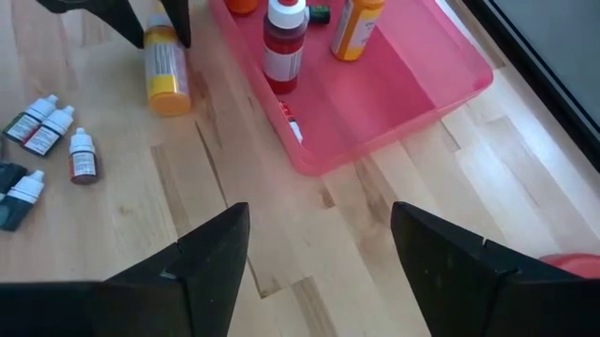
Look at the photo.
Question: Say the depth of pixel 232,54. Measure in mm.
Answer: 314

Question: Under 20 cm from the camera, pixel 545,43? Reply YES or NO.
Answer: NO.

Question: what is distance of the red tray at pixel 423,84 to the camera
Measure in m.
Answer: 0.326

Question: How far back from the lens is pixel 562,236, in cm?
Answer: 28.2

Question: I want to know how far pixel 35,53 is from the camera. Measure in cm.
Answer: 28.9

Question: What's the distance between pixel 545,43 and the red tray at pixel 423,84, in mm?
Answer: 162

